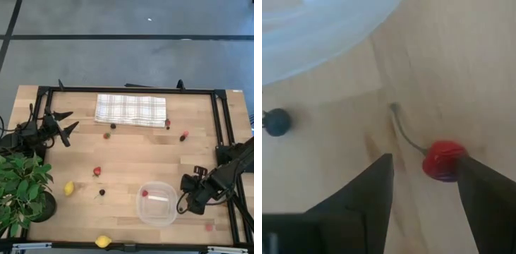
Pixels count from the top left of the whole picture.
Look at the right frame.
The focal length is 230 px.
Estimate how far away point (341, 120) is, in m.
0.131
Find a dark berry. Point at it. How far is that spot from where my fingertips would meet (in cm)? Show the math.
Where the fingertips would meet: at (428, 165), depth ≈ 10.9 cm
Dark berry: at (277, 121), depth ≈ 12.2 cm
Forward = object depth − fingertip depth = 12.2 − 10.9 = 1.3 cm
Right of the fingertips ≈ -7.9 cm
Down from the fingertips ≈ -2.1 cm
Total distance = √(forward² + right² + down²) = √(1.3² + (-7.9)² + (-2.1)²) = 8.3 cm
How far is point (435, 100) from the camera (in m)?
0.126
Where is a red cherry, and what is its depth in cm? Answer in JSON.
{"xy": [443, 159], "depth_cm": 11.6}
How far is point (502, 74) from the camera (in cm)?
12.4
